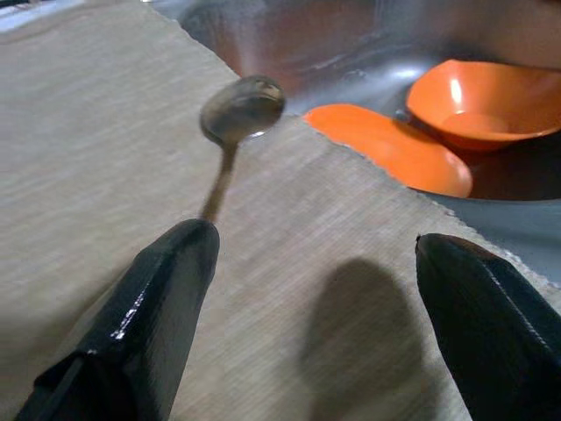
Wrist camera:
Operator: Give the depth of the point at (x=414, y=406) relative to the camera.
a: 3.6 inches b: 2.2 inches
Robot: a
Operator: If I'm looking through this camera, how far away is the metal spoon at (x=237, y=113)?
a: 7.4 inches b: 3.7 inches c: 14.9 inches
Robot: a
Operator: Is it the point at (x=317, y=313) or the point at (x=527, y=378) that's farther from the camera?
a: the point at (x=317, y=313) b: the point at (x=527, y=378)
Robot: a
Operator: Give me the depth of the point at (x=67, y=311).
a: 7.5 inches b: 4.7 inches
Robot: b
